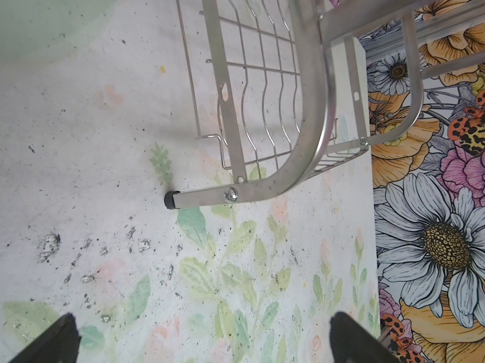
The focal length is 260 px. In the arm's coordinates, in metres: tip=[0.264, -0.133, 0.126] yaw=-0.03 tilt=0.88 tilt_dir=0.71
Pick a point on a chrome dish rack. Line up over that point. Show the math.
Chrome dish rack: pixel (300, 34)
Spot straight below the gripper: (93, 269)
Offset right in the picture ~ 0.042 m
Offset up in the picture ~ 0.116 m
Picture right, in the arm's axes = (cos(yaw), sin(yaw)) = (cos(-0.03), sin(-0.03)) = (1.000, -0.030)
Picture up, in the arm's axes = (-sin(yaw), cos(yaw)) = (0.030, 1.000)
Move = offset right * picture right + offset up * picture up = 0.042 * (1.000, -0.030) + 0.116 * (0.030, 1.000) = (0.045, 0.115) m
Target = tip + move = (0.264, -0.133) + (0.045, 0.115) = (0.309, -0.018) m
Distance to move = sqrt(0.045**2 + 0.115**2) = 0.123 m
Lined up already (within 0.02 m)? 0.123 >= 0.02, so no
